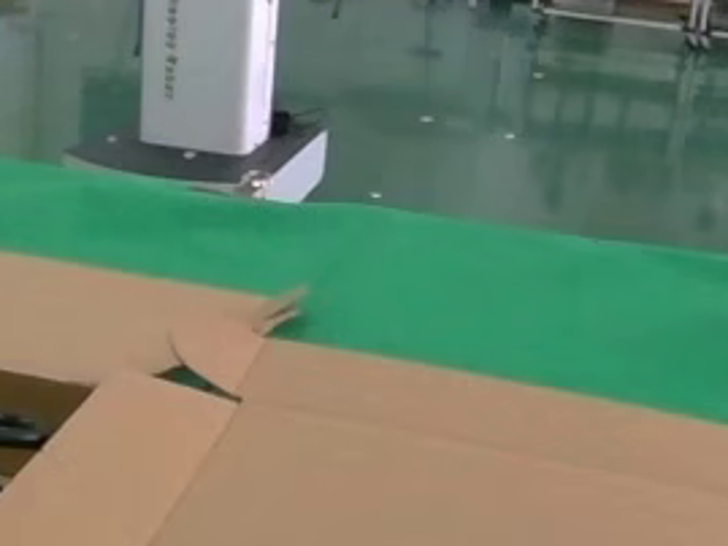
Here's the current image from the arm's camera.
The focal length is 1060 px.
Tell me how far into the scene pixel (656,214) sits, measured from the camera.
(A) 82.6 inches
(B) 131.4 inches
(B)
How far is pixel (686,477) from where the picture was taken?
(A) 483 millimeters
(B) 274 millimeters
(A)
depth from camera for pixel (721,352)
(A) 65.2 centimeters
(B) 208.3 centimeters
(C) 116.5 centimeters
(A)
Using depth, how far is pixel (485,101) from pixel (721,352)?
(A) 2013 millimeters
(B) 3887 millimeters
(B)
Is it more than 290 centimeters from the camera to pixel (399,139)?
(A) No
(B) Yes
(B)
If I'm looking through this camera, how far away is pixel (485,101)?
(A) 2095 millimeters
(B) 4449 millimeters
(B)
